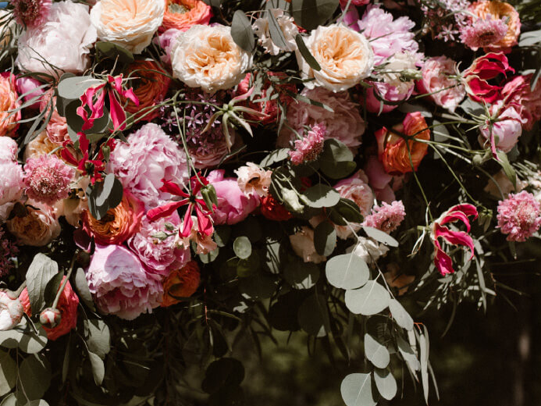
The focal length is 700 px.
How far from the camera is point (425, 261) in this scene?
1233 millimetres

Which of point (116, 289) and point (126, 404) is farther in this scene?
point (126, 404)

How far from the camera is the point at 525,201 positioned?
1191mm

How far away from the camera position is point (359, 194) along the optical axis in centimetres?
115

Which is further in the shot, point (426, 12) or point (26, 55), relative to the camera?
point (426, 12)

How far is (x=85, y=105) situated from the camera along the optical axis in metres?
0.99

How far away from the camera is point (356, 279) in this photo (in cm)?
108

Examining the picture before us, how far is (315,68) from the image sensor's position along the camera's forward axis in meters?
1.05

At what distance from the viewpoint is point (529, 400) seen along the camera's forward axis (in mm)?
20182

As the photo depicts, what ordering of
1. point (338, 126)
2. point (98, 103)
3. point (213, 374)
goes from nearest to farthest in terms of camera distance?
point (98, 103) < point (338, 126) < point (213, 374)

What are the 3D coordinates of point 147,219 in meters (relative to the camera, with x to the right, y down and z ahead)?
(-0.19, 0.02, 1.04)

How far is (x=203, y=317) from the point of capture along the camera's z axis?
128cm

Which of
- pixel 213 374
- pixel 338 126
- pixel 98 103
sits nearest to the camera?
pixel 98 103

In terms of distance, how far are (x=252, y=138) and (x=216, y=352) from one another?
0.46 meters

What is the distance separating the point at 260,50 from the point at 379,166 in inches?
10.8

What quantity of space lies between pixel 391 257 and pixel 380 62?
362 millimetres

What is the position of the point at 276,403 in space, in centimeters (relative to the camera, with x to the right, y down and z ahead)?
(12, 506, 1799)

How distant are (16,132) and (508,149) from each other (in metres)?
0.81

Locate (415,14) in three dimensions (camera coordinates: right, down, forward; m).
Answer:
(0.25, -0.33, 1.31)

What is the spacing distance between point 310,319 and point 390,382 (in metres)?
0.15

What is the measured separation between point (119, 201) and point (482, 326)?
19471 millimetres

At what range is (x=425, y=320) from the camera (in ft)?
4.35
